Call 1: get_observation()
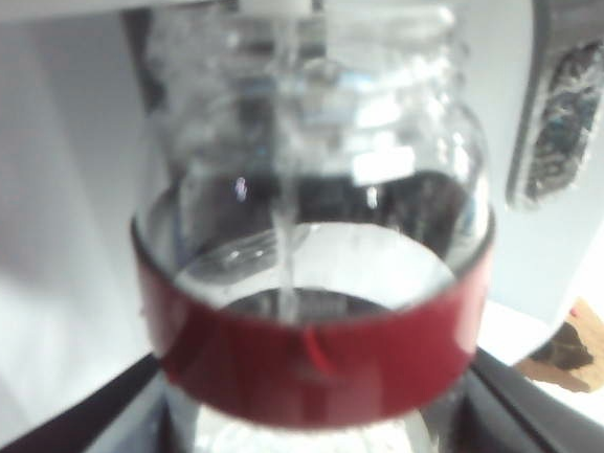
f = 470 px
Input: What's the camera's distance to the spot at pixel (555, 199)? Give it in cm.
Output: 22.0
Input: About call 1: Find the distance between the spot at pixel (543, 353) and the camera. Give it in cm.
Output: 28.8
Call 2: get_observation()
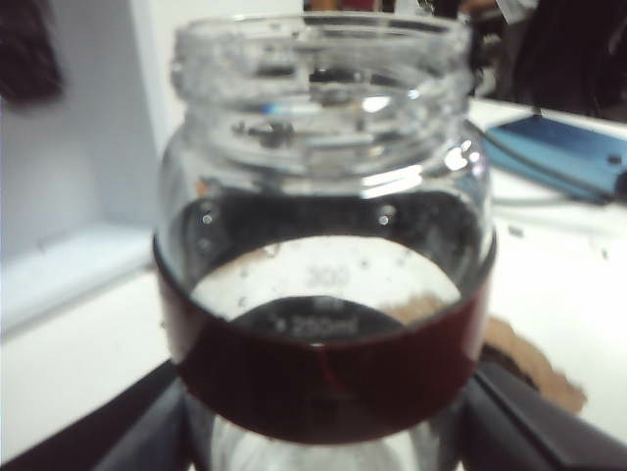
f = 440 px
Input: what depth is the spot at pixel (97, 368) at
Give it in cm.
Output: 26.0
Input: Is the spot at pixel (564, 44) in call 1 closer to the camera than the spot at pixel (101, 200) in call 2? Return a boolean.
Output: True
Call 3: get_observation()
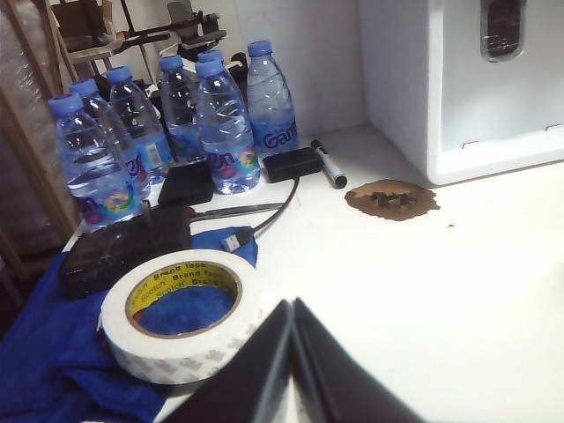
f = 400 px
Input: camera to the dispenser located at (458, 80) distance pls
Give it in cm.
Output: 43.1
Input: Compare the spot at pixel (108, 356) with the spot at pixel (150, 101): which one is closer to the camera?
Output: spot at pixel (108, 356)
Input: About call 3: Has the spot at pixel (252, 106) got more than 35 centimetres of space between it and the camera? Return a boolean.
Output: True
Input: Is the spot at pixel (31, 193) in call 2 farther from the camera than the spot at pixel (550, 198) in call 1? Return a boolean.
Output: True
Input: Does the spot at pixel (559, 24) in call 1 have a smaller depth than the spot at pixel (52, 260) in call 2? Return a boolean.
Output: True
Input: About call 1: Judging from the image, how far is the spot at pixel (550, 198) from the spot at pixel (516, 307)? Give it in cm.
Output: 8.5
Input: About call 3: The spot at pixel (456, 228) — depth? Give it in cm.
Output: 38.8
